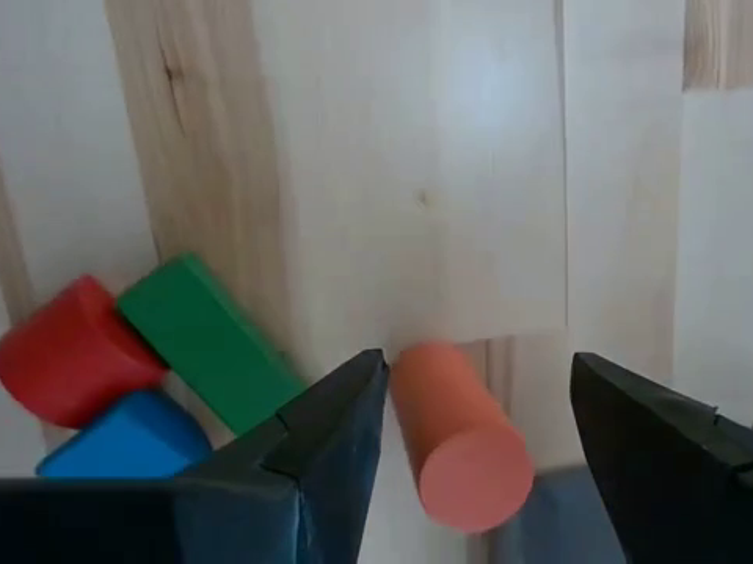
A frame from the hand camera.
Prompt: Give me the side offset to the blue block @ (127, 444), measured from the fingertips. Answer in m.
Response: Left 0.095 metres

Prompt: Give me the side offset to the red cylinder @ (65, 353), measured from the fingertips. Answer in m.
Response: Left 0.110 metres

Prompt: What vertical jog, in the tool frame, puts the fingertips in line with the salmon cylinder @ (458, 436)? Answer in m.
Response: Down 0.021 metres

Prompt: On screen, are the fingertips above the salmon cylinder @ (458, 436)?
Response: Yes

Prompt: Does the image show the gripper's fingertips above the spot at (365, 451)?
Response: Yes

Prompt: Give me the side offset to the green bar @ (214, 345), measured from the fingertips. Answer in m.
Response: Left 0.074 metres

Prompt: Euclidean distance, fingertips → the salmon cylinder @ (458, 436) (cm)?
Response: ~2.2 centimetres

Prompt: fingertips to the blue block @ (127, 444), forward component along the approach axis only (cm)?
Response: ~2.0 centimetres

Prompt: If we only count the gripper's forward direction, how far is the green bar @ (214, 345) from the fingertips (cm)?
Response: ~3.7 centimetres

